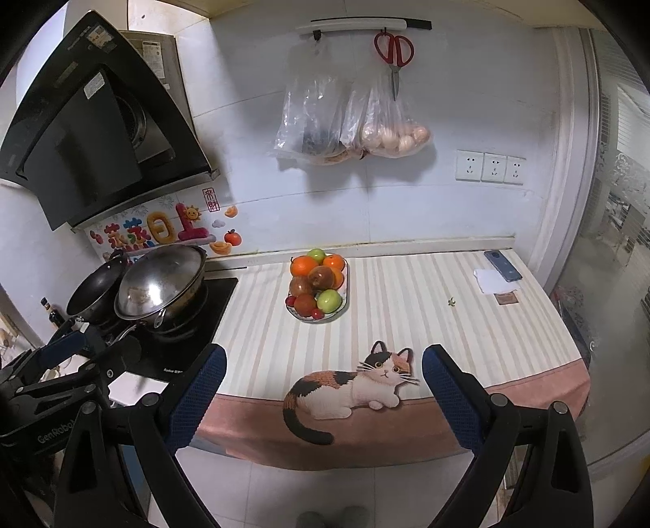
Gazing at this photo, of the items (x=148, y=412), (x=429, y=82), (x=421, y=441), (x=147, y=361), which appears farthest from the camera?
(x=147, y=361)

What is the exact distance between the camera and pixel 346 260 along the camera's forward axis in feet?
2.633

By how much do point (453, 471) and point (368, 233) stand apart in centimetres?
115.4

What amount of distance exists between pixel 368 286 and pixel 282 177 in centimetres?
38.8

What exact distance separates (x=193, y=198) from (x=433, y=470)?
58.39 inches

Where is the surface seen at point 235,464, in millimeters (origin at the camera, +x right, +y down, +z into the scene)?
(-442, 953, 941)

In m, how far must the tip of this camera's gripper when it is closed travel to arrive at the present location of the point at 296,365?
0.439

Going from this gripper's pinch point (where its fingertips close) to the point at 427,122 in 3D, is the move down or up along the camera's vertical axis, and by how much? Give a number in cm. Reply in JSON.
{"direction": "up", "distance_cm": 40.2}

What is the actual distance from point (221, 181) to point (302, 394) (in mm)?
611

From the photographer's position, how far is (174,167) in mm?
537

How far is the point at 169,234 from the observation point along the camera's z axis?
78.6cm

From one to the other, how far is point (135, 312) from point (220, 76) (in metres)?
0.635

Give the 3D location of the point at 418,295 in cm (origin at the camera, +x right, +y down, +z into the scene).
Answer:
(25.6, 5.4, 64.2)

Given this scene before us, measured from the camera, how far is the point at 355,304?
651mm

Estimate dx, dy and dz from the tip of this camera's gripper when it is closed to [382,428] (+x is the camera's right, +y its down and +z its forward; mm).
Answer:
(109, 246, 265)

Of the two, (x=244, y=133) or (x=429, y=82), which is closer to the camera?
(x=429, y=82)

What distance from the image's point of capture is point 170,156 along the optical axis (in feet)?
1.696

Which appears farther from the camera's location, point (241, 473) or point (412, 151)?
point (241, 473)

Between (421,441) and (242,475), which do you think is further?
(242,475)

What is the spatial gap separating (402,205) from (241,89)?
555mm

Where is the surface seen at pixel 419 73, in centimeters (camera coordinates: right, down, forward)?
(23.4, -49.4, 42.9)

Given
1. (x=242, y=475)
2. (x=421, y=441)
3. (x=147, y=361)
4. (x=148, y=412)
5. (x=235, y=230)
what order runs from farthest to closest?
1. (x=242, y=475)
2. (x=235, y=230)
3. (x=147, y=361)
4. (x=421, y=441)
5. (x=148, y=412)

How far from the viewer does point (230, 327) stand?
2.104ft

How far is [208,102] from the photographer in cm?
49.7

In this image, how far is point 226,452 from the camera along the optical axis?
499 mm

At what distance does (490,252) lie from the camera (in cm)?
72.2

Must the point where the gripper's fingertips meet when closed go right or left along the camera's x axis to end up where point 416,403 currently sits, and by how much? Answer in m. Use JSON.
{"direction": "right", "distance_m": 0.180}
